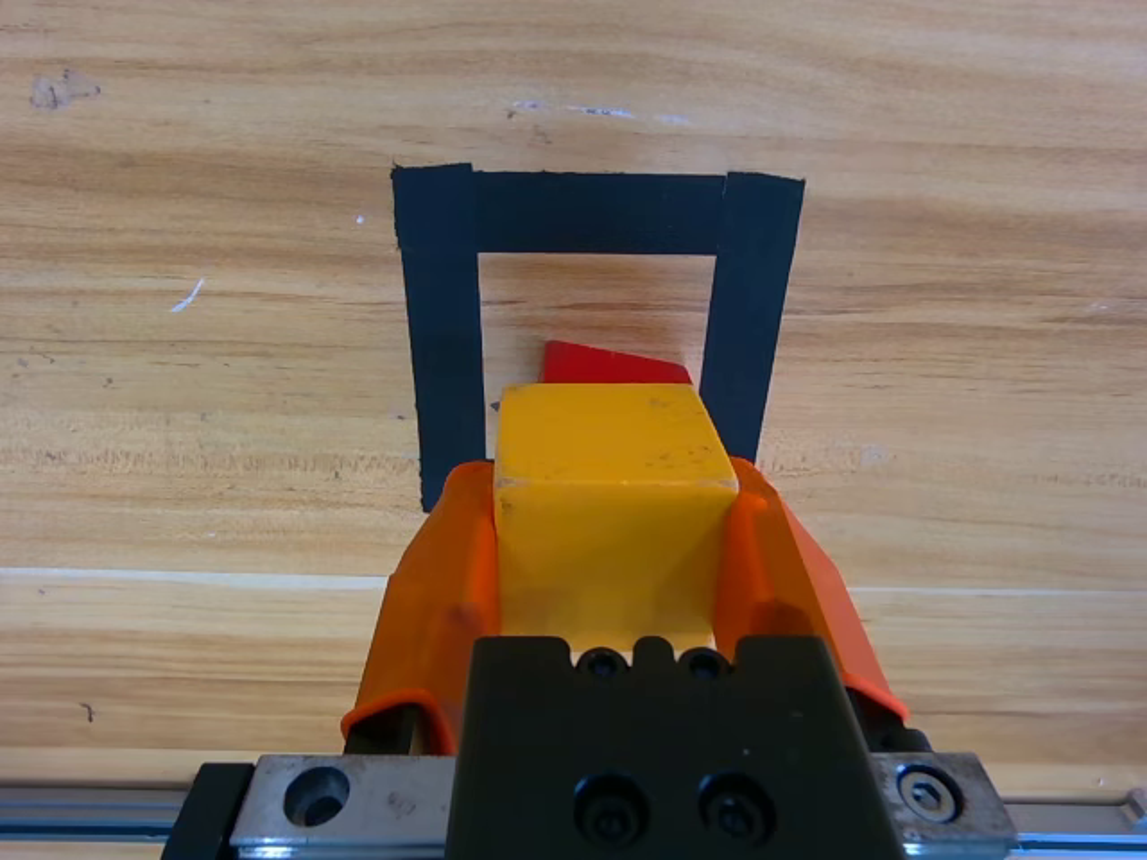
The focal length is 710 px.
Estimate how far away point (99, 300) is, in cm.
18.9
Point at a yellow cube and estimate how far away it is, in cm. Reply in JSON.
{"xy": [613, 511], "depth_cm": 12.3}
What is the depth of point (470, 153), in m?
0.171
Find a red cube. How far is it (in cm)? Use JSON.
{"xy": [619, 368], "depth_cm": 19.6}
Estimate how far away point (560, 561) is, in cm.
12.8
